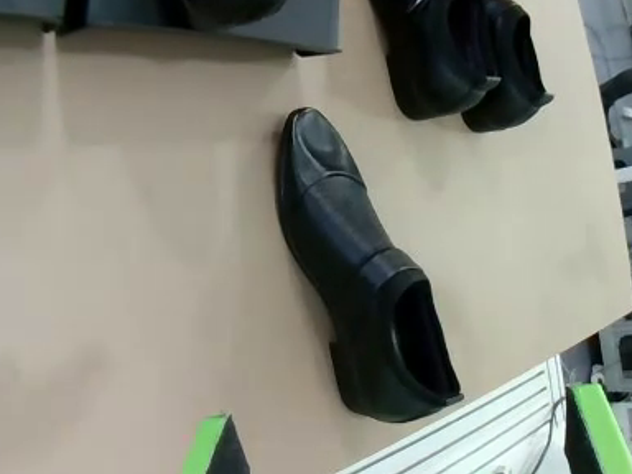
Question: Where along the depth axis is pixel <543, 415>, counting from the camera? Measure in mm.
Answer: 949mm

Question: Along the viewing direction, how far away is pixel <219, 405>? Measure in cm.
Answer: 43.8cm

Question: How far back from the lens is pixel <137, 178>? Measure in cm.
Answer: 42.2cm

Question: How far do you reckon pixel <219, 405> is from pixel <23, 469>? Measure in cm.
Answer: 15.7cm

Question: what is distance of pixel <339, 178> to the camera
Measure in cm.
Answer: 48.9cm

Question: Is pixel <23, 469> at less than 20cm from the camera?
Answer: no

